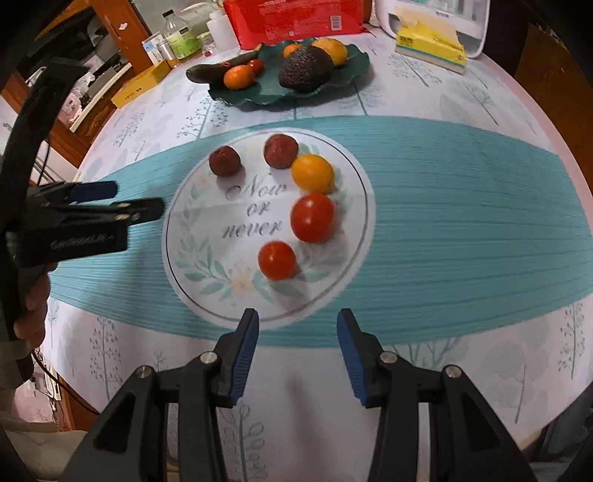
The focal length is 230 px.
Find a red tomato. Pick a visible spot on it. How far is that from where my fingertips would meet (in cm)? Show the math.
Where the fingertips would meet: pixel (299, 317), depth ≈ 12.9 cm
Red tomato: pixel (314, 211), depth ≈ 15.2 cm
Forward = object depth - fingertip depth = 15.2 - 12.9 = 2.3 cm
Right of the fingertips ≈ 1.0 cm
Down from the fingertips ≈ -6.6 cm
Distance = √(forward² + right² + down²) = √(2.3² + 1.0² + (-6.6)²) = 7.1 cm
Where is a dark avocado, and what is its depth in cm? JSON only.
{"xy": [307, 67], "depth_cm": 19.1}
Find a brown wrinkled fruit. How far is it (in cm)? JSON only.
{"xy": [281, 149], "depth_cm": 17.9}
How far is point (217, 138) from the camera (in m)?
0.23
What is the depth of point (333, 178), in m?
0.17
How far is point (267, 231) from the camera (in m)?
0.18
